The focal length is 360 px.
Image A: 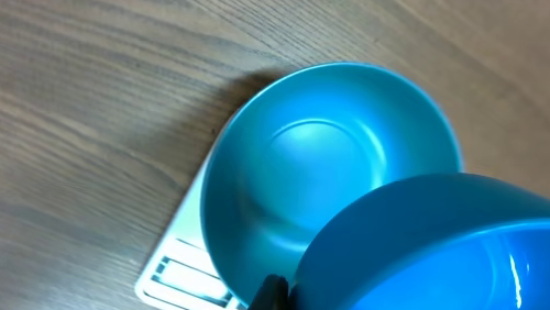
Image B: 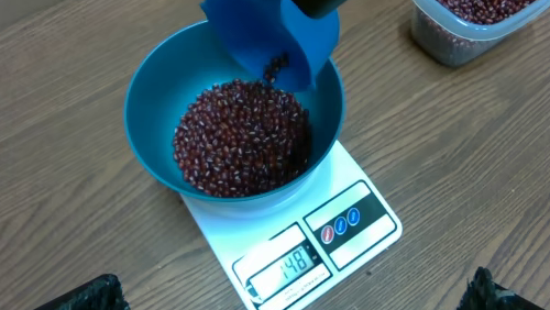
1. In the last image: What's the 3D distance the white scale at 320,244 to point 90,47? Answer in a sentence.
Measured in 3D, the distance from the white scale at 320,244 to point 90,47 is 14 inches.
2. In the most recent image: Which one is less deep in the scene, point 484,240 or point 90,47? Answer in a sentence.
Comparing point 484,240 and point 90,47, the smaller distance from the camera belongs to point 484,240.
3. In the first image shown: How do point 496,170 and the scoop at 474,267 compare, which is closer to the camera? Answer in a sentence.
Depth-wise, of point 496,170 and the scoop at 474,267, the nearer is the scoop at 474,267.
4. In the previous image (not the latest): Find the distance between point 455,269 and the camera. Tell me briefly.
The distance between the lens and point 455,269 is 4 inches.
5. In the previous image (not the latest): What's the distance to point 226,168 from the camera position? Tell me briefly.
The picture puts point 226,168 at a depth of 9 inches.
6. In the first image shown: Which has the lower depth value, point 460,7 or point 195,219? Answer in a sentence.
For point 460,7 versus point 195,219, closer to the camera is point 195,219.
